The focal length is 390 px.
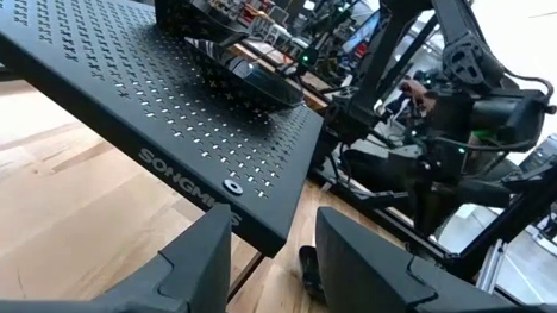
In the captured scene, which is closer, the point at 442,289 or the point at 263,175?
the point at 442,289

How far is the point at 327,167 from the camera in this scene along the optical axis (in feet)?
2.65

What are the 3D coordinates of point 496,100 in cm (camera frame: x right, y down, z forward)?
(27.8, -7.2, 51.7)

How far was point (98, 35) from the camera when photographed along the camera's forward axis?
0.736 ft

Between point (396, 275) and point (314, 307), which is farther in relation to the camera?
point (314, 307)

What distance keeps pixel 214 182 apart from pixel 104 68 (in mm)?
88

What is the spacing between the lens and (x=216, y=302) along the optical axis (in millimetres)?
77

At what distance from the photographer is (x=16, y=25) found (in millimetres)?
170

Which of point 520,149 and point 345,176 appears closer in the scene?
point 520,149

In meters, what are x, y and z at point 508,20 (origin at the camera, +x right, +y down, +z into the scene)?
(2.097, -1.242, 3.698)

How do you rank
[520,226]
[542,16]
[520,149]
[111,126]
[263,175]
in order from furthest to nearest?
1. [542,16]
2. [520,226]
3. [520,149]
4. [263,175]
5. [111,126]

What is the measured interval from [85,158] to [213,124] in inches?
9.26

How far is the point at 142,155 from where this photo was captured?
0.16 m

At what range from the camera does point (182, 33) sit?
0.35m

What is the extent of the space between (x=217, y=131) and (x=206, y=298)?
0.477 feet

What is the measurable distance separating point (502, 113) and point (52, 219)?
515 mm

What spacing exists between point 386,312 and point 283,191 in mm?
124

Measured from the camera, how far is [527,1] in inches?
143.04

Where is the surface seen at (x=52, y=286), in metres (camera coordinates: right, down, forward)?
(-0.151, 0.087, 0.244)

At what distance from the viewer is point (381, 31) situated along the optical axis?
0.72 metres

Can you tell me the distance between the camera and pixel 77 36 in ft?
0.67

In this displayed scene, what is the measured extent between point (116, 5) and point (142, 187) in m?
0.18

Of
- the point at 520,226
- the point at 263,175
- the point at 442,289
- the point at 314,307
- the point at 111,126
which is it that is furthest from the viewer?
the point at 520,226
